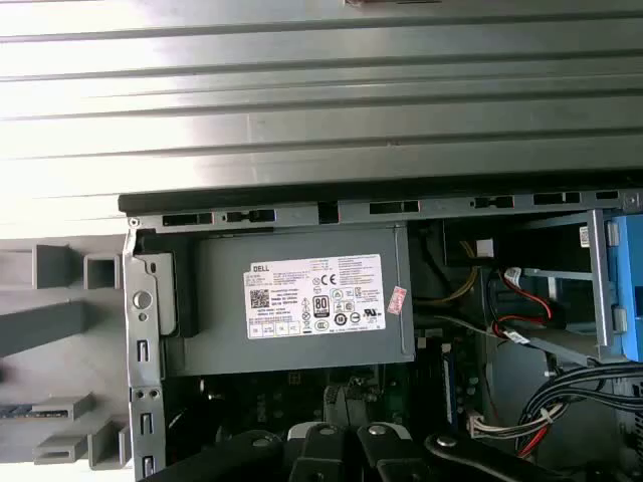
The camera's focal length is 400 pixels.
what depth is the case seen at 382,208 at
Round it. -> 0.22 m
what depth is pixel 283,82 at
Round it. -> 0.39 m
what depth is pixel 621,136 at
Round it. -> 0.39 m
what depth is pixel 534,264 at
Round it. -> 0.29 m
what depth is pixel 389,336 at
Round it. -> 0.22 m
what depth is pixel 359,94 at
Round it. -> 0.39 m
